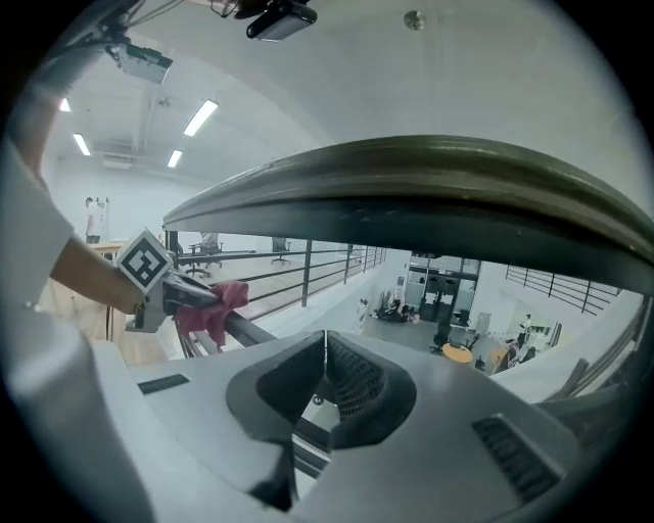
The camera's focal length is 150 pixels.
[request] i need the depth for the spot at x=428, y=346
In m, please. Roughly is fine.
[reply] About 4.8 metres.
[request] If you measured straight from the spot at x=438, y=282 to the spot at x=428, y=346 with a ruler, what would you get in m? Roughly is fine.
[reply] About 3.2 metres.
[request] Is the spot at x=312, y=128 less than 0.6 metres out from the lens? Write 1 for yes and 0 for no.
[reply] 0
